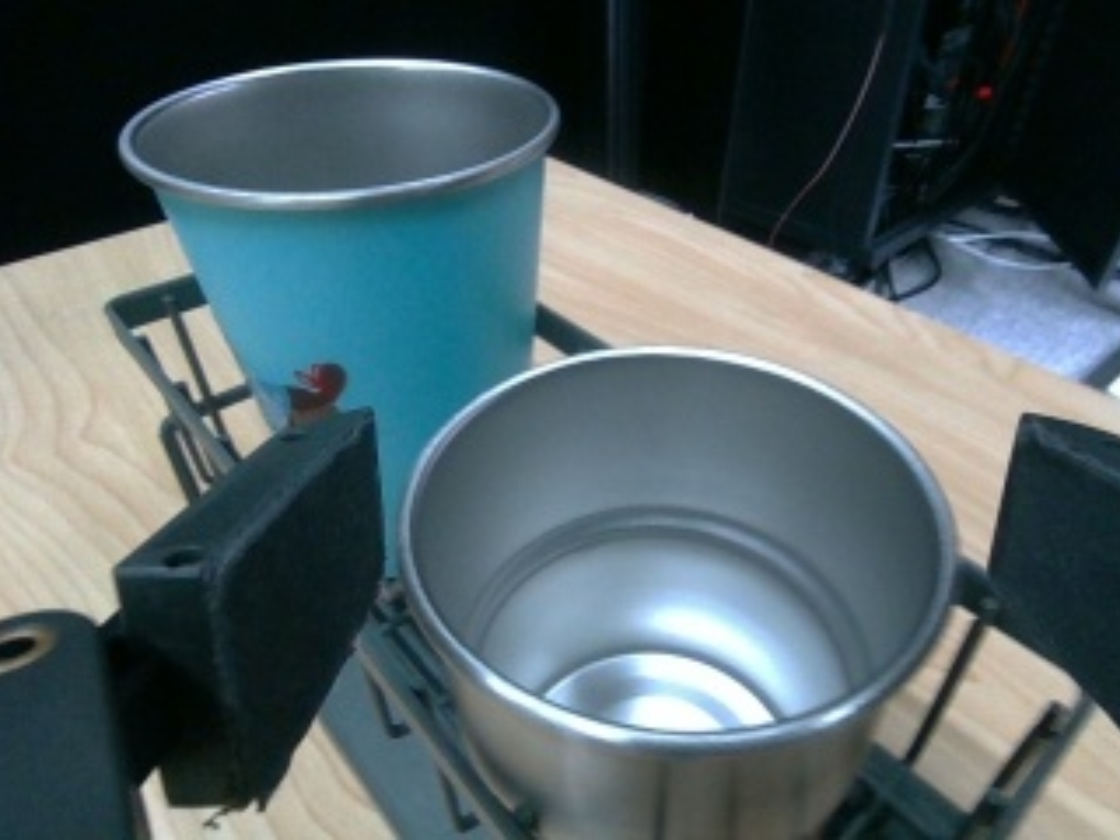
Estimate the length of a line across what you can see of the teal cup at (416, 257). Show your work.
True size ~ 7.0 cm
Endpoints: (239, 356), (539, 190)
Apparent size = sqrt((539 - 239)**2 + (356 - 190)**2) = 343 px
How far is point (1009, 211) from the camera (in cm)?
196.1
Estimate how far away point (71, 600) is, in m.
0.252
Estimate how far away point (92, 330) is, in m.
0.383
